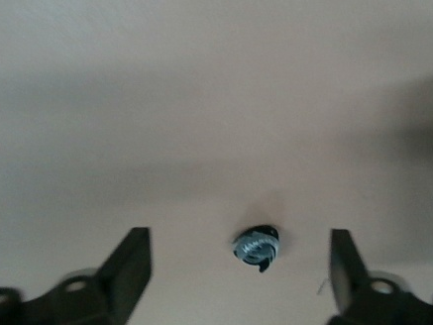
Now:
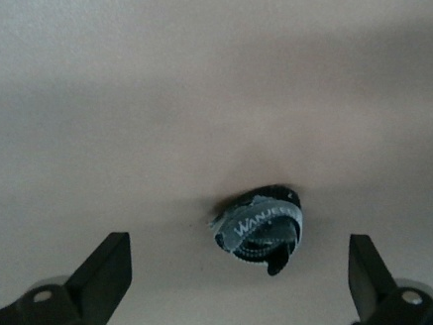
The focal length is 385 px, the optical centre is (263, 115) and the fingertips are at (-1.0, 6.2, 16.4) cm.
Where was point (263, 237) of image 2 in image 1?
[256, 254]
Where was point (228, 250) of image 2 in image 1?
[239, 258]
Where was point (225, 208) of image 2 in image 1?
[238, 236]
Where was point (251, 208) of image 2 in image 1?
[251, 238]
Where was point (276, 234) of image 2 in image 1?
[263, 253]
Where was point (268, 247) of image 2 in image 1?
[259, 258]
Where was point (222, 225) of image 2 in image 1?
[236, 245]
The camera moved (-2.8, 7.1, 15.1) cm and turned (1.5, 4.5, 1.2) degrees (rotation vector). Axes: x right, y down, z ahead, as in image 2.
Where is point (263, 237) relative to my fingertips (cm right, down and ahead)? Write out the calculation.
Same point in image 1: (256, 254)
Lens distortion: small
Corrected for the turn = (256, 254) rotated by (-1.5, -4.5, -1.2) degrees = (228, 267)
Shift in x = 228 - 263 = -35 px
Pixels from centre = 228 - 263 = -35 px
Depth = (focal length * move right - pixels from centre * move ahead) / shift = (385 * (-2.8) - (-35) * 15.1) / (-35) = (-1078 - (-528.5)) / (-35) = -549.5 / (-35) = 15.7 cm
Right of the camera = (x - centre x) * depth / focal length = (263 - 263) * 15.7 / 385 = 0.0 cm
Down from the camera = (y - centre y) * depth / focal length = (237 - 115) * 15.7 / 385 = 5.0 cm
From the fingertips = (right, down, depth) - fingertips = (0.0, 5.0, 15.7) - (-1.0, 6.2, 16.4) = (1.0, -1.2, -0.7) cm
Would the fingertips close on that exact spot? maybe
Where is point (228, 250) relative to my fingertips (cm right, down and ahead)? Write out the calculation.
Same point in image 1: (239, 258)
Lens distortion: small
Corrected for the turn = (239, 258) rotated by (-1.5, -4.5, -1.2) degrees = (211, 272)
Shift in y = 272 - 250 = 22 px
Pixels from centre = 272 - 115 = 157 px
Depth = (focal length * move down - pixels from centre * move ahead) / shift = (385 * 7.1 - 157 * 15.1) / 22 = (2733.5 - 2370.7) / 22 = 362.8 / 22 = 16.5 cm
Right of the camera = (x - centre x) * depth / focal length = (228 - 263) * 16.5 / 385 = -1.5 cm
Down from the camera = (y - centre y) * depth / focal length = (250 - 115) * 16.5 / 385 = 5.8 cm
From the fingertips = (right, down, depth) - fingertips = (-1.5, 5.8, 16.5) - (-1.0, 6.2, 16.4) = (-0.5, -0.4, 0.1) cm
Would the fingertips close on that exact spot? yes
